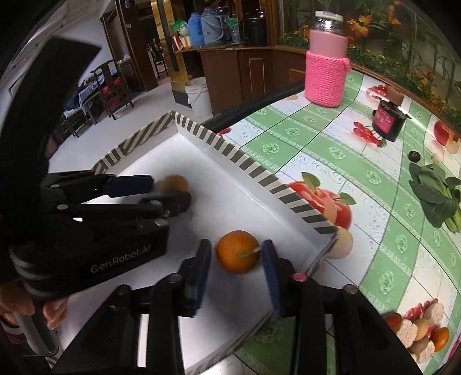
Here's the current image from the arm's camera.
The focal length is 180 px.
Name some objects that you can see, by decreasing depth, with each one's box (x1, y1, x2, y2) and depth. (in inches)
- wooden chair: [91, 60, 134, 120]; 82.3 in
- white bucket: [185, 77, 212, 117]; 57.2 in
- wooden cabinet: [200, 49, 243, 115]; 43.5 in
- wooden cabinet: [239, 49, 273, 101]; 40.0 in

